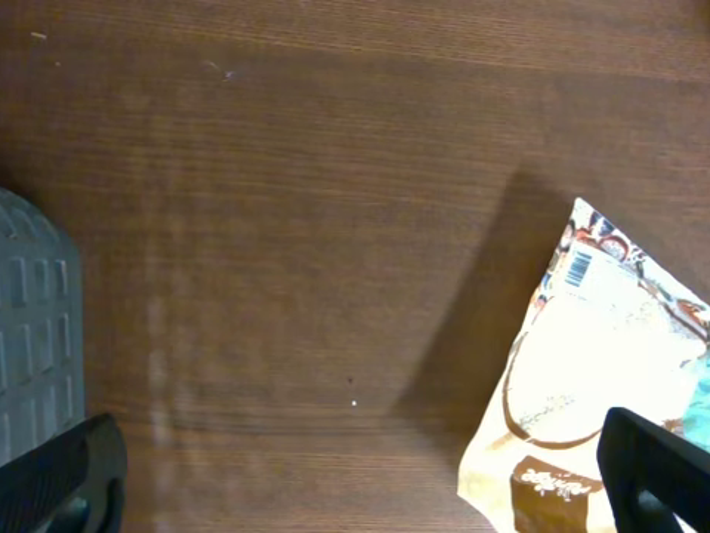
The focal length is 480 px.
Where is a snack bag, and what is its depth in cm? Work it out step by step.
Pixel: (619, 332)
Edge pixels: (510, 351), (676, 427)
Size in pixels = sqrt((676 - 510)^2 + (427 - 351)^2) = 183 px
Physical size ≈ 12.7 cm
Distance from the camera = focal length * physical size / size in pixels = 480 * 12.7 / 183 = 33.3 cm
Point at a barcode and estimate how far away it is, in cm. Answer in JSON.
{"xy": [582, 258], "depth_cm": 32.0}
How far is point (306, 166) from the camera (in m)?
0.334
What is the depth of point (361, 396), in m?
0.339
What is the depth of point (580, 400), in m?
0.321
